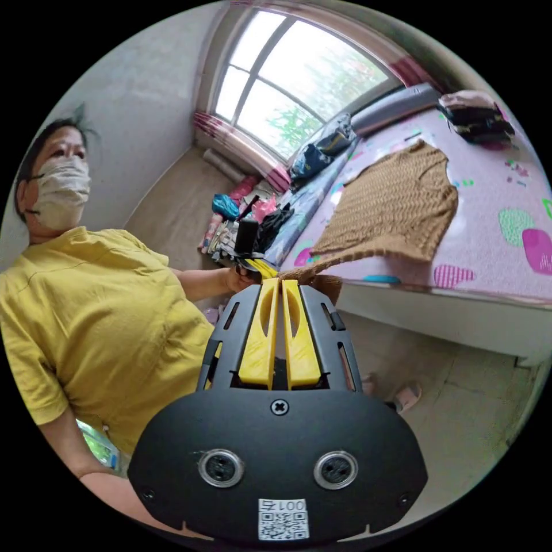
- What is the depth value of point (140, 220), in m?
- Somewhere near 1.827 m.
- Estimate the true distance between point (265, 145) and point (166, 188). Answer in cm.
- The distance is about 168.0 cm.
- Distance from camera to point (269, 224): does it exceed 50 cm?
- Yes
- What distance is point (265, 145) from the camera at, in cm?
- It's about 189.1 cm away.
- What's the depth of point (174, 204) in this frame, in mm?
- Estimated at 2045 mm.
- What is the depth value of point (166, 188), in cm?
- It's 196.2 cm away.
